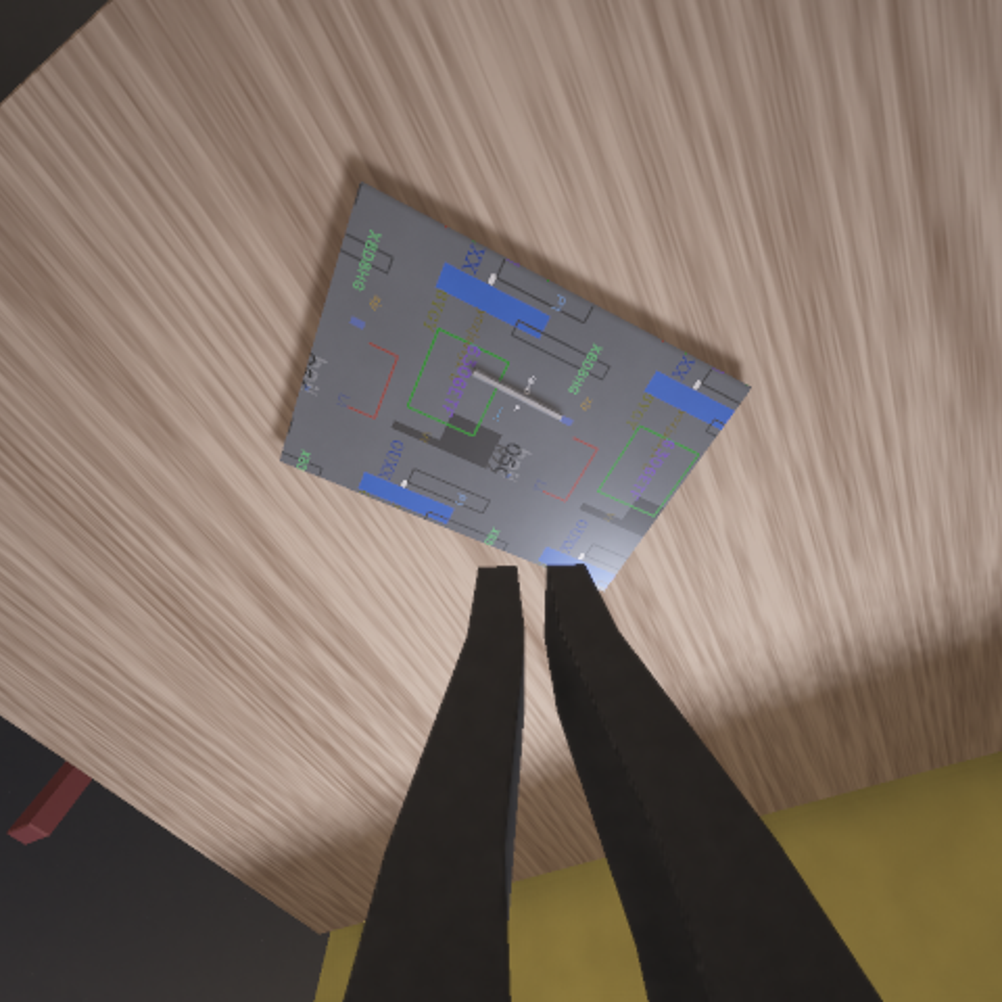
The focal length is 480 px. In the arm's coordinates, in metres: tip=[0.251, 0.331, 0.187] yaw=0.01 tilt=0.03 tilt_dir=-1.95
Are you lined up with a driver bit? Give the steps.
Driver bit: pixel (516, 395)
Going straight down, the gripper lands at: (506, 408)
Gap right in the image ≈ 0.006 m
Gap up in the image ≈ 0.008 m
Image right, in the arm's axes = (cos(yaw), sin(yaw)) = (cos(0.01), sin(0.01)) = (1.000, 0.010)
Image up, in the arm's axes = (-sin(yaw), cos(yaw)) = (-0.010, 1.000)
Move = gap right × image right + gap up × image up = 0.006 × (1.000, 0.010) + 0.008 × (-0.010, 1.000) = (0.006, 0.008) m
Target = tip + move = (0.251, 0.331) + (0.006, 0.008) = (0.257, 0.339) m
Length of the move = √(0.006² + 0.008²) = 0.010 m
Lined up (within 0.02 m)? 0.010 < 0.02, so yes
